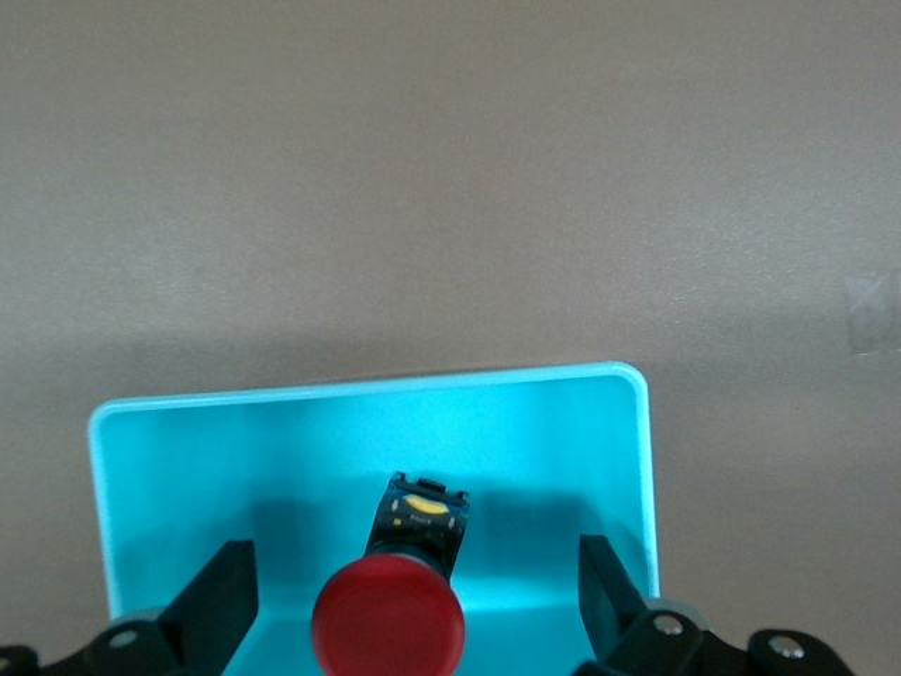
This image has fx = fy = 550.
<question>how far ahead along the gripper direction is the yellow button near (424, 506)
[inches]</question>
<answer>Still 0.3 inches.</answer>
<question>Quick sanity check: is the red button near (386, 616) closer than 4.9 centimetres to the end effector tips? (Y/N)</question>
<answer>Y</answer>
